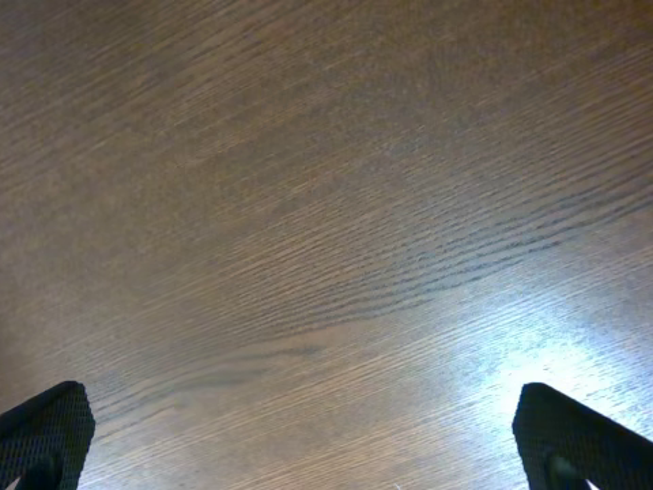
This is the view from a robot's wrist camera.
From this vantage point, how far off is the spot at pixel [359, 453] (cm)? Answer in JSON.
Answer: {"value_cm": 29.5}
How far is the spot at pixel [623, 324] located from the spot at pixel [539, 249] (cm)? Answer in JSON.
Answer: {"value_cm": 7.2}
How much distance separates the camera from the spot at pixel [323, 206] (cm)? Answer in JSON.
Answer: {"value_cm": 25.9}
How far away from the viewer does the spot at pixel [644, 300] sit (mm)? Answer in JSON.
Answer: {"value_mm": 273}
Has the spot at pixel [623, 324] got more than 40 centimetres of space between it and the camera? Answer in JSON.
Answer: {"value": false}
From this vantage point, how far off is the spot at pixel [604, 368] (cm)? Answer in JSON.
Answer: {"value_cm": 28.3}
